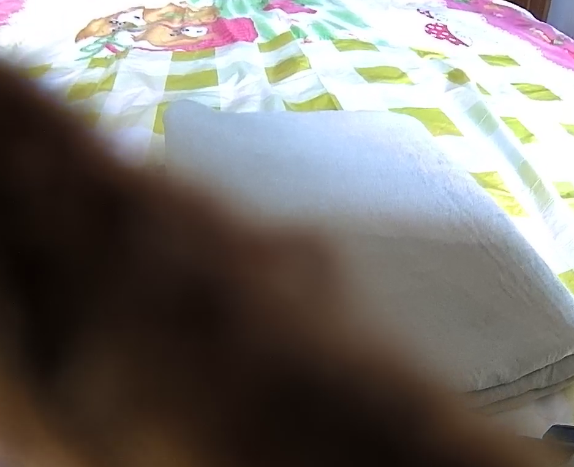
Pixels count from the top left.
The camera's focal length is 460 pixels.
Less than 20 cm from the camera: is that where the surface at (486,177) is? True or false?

false

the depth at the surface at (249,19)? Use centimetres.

roughly 68.7 cm

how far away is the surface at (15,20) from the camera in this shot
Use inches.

roughly 31.5 in

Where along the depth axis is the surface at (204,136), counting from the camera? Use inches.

roughly 9.7 in

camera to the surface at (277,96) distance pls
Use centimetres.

roughly 41.2 cm

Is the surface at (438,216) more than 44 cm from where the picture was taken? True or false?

false

